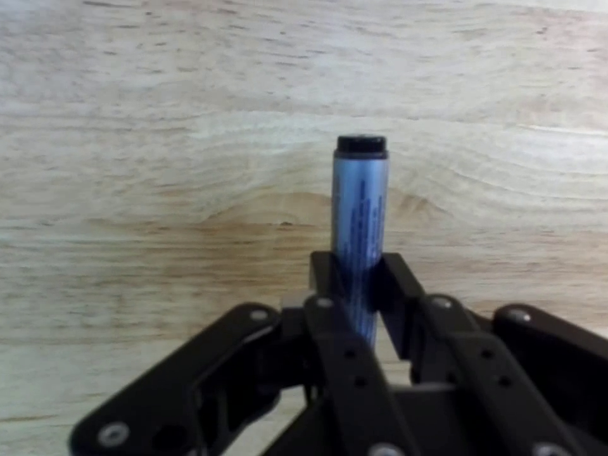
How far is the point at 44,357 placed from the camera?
21.1 centimetres

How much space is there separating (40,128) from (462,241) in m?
0.201

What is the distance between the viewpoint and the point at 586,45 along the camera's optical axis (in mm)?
223

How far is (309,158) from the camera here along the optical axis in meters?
0.213

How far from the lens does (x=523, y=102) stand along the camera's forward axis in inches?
8.84

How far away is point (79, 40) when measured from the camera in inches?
7.39

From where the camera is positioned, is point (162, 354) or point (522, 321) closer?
point (522, 321)

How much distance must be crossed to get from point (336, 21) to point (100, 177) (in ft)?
0.406

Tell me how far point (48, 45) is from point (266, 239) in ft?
0.405

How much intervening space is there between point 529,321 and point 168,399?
0.089m

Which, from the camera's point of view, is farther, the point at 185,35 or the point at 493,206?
the point at 493,206

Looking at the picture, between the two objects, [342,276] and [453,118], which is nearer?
[342,276]

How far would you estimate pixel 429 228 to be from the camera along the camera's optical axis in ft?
0.754

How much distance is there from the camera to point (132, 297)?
0.213 metres

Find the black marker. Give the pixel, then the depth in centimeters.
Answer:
(360, 209), 15.7 centimeters

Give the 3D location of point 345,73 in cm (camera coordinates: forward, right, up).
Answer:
(20.8, 1.8, 6.9)

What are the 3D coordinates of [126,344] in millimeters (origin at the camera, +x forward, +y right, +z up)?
(217, -85, -56)

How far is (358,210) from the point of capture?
0.514ft
